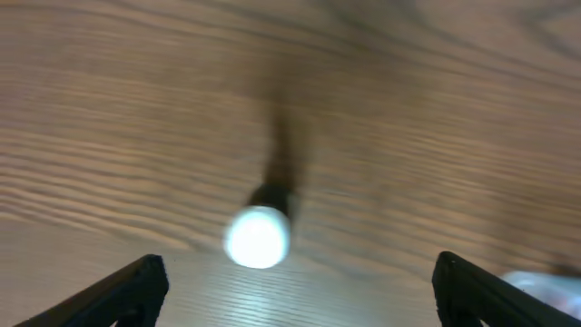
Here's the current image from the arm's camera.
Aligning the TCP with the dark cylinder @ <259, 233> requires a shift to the left.
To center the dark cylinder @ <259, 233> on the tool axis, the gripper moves 1.6 centimetres to the left and 2.3 centimetres down.
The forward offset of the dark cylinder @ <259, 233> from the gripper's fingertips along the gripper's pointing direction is 4.5 centimetres.
